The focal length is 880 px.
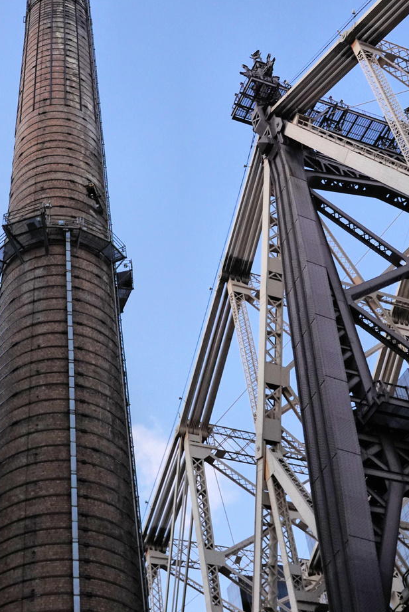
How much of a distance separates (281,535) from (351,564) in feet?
14.1

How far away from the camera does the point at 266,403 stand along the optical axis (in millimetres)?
26496

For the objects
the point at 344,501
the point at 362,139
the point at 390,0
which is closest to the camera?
the point at 344,501

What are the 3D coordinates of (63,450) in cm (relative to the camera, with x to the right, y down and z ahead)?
(-404, 413, 2526)

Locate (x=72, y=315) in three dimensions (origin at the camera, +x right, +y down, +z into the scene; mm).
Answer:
(-4282, 300, 28479)

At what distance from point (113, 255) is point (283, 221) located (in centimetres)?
863

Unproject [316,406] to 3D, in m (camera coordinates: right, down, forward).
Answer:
(2.79, 2.50, 21.92)

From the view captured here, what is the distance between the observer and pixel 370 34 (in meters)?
23.9

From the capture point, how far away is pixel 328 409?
21.5m

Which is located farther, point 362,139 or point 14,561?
point 362,139

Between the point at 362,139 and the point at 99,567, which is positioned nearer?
the point at 99,567

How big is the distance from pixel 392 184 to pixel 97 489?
11.8 m

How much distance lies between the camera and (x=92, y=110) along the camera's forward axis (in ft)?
126

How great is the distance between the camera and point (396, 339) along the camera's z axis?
2326 cm

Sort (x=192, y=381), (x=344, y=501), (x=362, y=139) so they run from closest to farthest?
(x=344, y=501) → (x=362, y=139) → (x=192, y=381)

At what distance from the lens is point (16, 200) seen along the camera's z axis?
3327cm

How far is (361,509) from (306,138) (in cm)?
1131

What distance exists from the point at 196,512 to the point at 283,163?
1255 cm

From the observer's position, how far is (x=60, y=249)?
99.7 feet

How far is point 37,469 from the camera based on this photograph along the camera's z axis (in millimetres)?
24782

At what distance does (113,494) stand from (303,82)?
13426 millimetres

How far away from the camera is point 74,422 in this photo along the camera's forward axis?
25816mm

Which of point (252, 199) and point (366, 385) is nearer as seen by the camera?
point (366, 385)
